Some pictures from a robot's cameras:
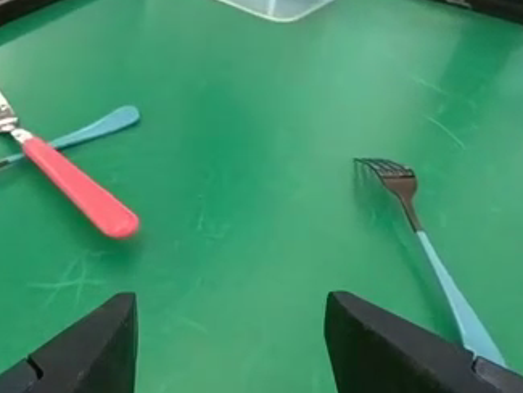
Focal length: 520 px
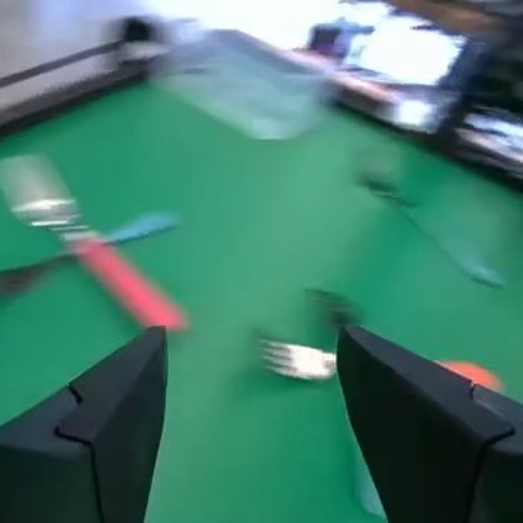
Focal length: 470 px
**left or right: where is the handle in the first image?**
left

